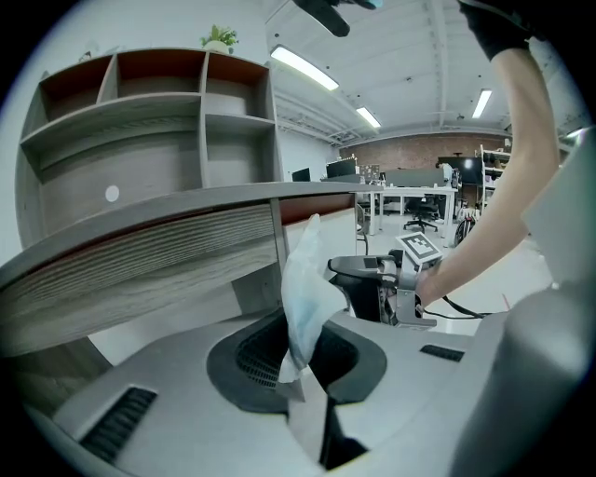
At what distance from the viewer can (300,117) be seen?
2976mm

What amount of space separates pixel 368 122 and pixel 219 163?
4757 mm

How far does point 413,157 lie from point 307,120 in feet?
11.38

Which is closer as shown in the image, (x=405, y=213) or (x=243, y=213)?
(x=243, y=213)

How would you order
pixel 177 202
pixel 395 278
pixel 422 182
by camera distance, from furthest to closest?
pixel 422 182 > pixel 395 278 > pixel 177 202

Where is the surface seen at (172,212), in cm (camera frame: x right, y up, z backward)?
(-6.9, 1.5, -6.3)

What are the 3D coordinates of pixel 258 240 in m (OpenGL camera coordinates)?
(-0.042, -0.001, -0.149)

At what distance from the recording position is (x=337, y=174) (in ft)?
7.93

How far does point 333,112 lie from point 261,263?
425.7 cm

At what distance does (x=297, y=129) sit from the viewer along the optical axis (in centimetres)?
333.2

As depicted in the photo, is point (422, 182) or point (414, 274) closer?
point (414, 274)

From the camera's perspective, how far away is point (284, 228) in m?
0.17

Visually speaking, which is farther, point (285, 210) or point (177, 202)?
point (285, 210)

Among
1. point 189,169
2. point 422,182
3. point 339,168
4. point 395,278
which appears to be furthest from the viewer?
point 339,168

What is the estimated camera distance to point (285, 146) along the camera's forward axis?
11.335ft

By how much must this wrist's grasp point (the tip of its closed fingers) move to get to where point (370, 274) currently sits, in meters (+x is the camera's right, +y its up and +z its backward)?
(0.101, 0.001, -0.088)

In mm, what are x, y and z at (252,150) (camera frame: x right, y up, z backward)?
(-182, 360, -503)

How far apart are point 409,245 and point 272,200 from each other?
217 millimetres

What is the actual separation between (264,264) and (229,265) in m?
0.04

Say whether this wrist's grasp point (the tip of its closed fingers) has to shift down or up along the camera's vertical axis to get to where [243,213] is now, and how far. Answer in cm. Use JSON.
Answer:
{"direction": "up", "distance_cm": 7.9}

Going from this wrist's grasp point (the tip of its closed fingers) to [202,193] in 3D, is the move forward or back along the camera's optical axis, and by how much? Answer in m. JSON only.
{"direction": "back", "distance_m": 0.039}

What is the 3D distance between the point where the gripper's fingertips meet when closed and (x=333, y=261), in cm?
14.0

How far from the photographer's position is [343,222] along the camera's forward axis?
0.875ft

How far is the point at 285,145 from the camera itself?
3.45 metres

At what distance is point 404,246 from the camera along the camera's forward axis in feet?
0.63

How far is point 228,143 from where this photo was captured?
434 mm

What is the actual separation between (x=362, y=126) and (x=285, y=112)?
2.32 meters
